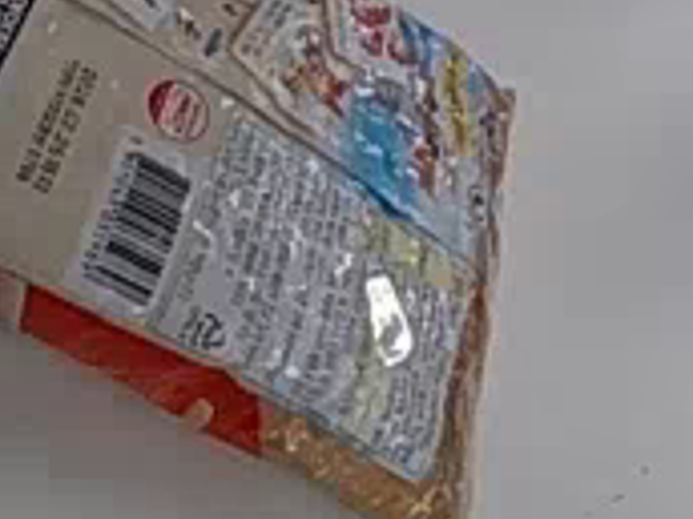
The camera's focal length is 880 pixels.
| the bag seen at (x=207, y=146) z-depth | 20 centimetres |
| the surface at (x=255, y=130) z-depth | 21 centimetres |
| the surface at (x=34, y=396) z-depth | 20 centimetres |
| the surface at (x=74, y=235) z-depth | 18 centimetres |
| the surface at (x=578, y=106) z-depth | 42 centimetres |
